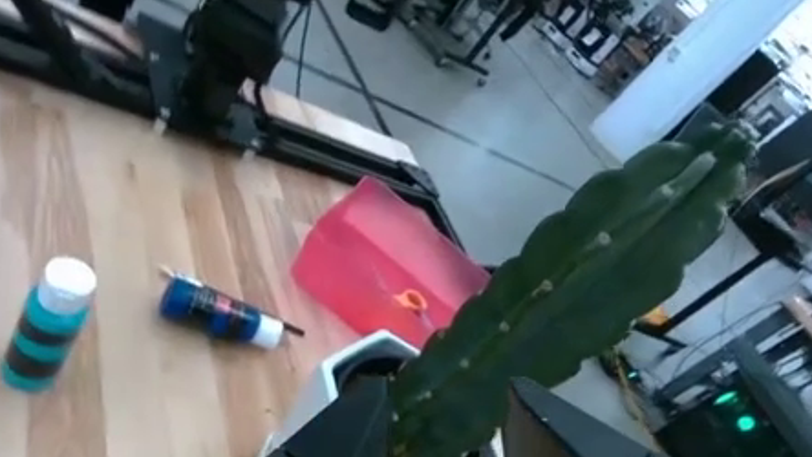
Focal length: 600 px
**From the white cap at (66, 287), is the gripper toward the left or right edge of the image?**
Right

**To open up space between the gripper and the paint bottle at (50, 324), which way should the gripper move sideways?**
Right

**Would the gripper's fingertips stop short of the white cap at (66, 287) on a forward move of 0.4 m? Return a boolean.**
False

